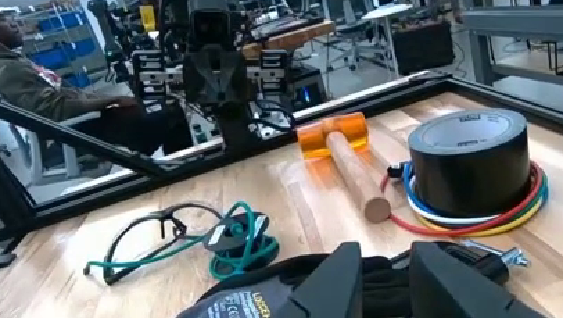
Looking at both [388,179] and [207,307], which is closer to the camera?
[207,307]

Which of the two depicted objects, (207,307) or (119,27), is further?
(119,27)

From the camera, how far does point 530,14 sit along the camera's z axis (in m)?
1.648

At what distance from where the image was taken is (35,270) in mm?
604

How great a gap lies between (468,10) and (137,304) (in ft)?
6.813

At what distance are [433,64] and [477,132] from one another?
12.330ft

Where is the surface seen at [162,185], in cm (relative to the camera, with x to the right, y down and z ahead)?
(-18.9, 4.4, 76.1)

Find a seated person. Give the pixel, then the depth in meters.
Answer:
[4,56], 2.524 meters

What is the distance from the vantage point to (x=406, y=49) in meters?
3.824

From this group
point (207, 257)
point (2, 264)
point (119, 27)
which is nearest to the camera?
point (207, 257)

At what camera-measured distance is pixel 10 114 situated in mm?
707

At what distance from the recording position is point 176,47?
592mm

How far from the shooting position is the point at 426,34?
3.802 metres

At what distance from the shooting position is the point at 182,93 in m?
0.583

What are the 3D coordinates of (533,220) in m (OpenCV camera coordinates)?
(0.217, 0.052, 0.357)

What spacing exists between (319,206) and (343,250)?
1.385ft

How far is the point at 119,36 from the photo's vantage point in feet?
8.355
